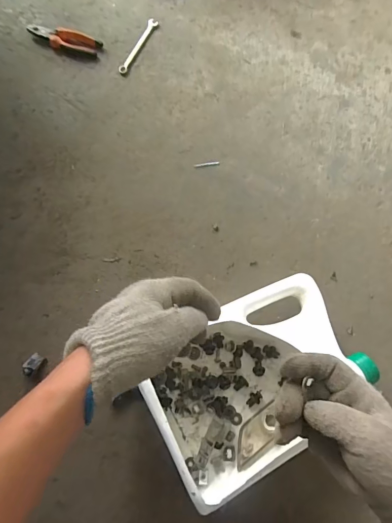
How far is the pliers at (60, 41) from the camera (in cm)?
76.0
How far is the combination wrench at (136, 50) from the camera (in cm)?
76.4
